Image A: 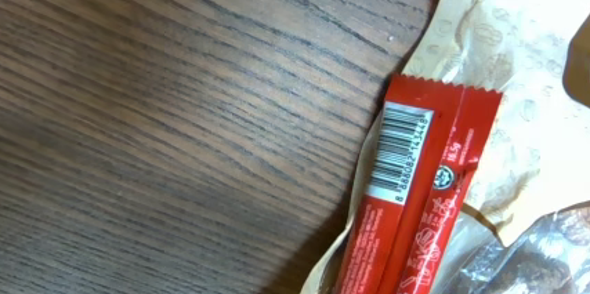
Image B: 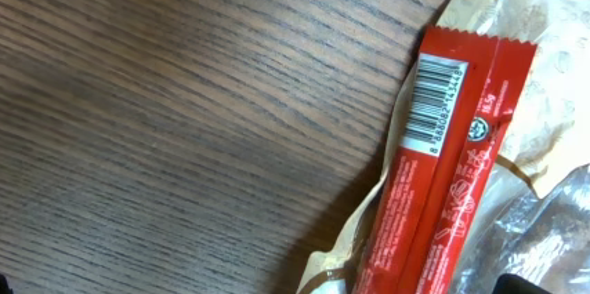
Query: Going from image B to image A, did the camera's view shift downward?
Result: no
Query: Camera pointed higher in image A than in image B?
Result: yes
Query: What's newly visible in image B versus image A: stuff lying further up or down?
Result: down
